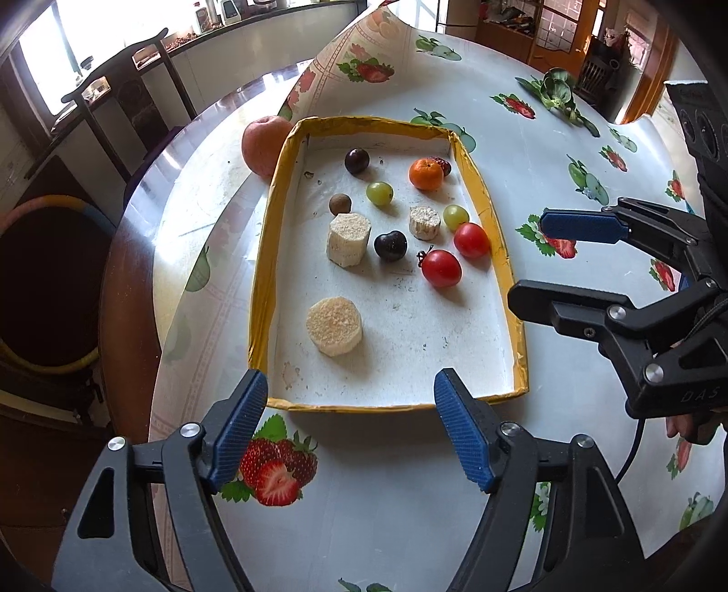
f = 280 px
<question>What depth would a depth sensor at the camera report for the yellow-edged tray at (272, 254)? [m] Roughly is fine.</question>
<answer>0.21</answer>
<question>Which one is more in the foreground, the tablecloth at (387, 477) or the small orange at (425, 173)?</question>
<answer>tablecloth</answer>
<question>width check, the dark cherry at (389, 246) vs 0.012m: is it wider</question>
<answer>Yes.</answer>
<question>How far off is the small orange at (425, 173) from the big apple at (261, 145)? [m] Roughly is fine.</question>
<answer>0.17</answer>
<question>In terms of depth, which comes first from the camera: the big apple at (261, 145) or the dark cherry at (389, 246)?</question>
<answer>dark cherry</answer>
